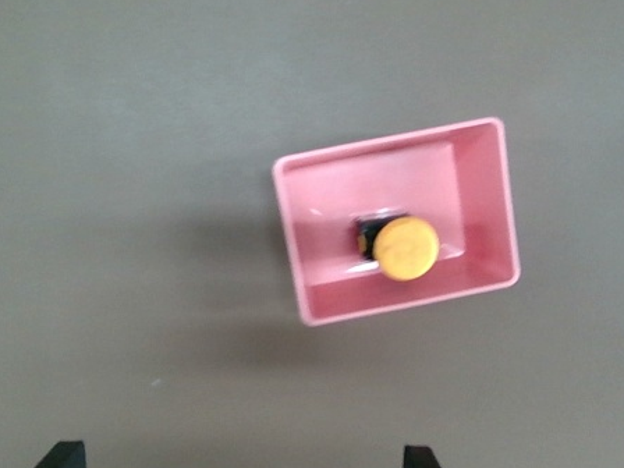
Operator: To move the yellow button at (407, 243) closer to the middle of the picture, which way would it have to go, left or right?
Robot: left
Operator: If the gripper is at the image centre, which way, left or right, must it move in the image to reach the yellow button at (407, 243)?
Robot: right
